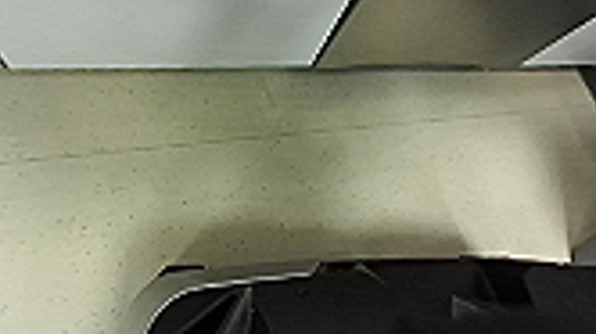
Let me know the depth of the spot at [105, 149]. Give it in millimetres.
558mm
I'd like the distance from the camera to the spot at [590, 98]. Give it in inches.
44.9in
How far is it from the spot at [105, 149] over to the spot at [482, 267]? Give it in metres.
0.611m
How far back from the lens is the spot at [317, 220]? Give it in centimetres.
64.3cm
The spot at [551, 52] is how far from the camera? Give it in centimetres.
86.0cm
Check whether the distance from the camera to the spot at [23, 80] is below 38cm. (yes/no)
no
